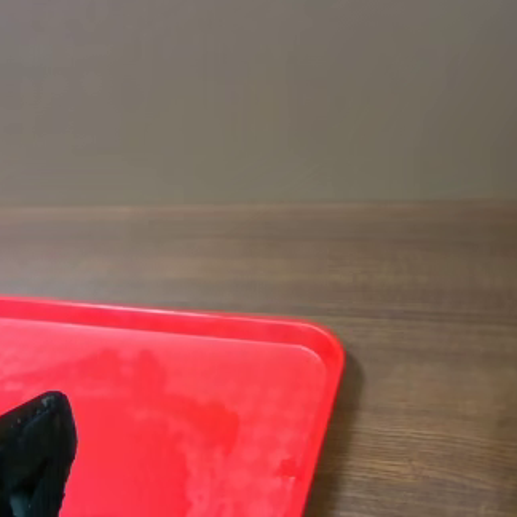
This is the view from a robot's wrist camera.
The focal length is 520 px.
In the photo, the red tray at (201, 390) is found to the left of the gripper.
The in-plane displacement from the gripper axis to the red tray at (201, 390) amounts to 8.7 centimetres left and 18.6 centimetres down.
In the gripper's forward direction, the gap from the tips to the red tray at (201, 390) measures 21.3 centimetres.
